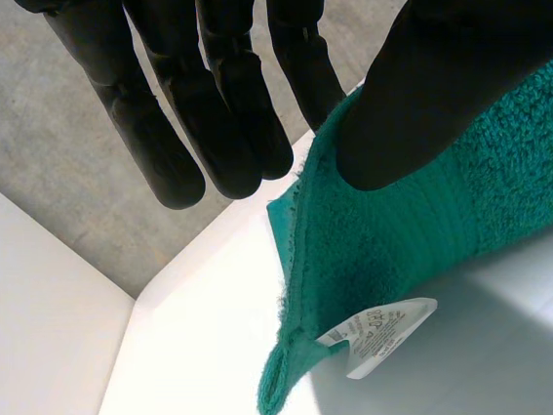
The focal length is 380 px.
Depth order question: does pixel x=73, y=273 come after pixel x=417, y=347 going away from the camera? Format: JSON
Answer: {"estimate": true}
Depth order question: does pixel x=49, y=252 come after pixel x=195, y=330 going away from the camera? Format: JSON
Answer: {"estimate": true}
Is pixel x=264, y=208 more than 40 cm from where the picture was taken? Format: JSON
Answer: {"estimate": true}
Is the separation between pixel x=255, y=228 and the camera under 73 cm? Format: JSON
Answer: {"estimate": true}
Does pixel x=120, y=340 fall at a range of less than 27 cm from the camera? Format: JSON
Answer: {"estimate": false}
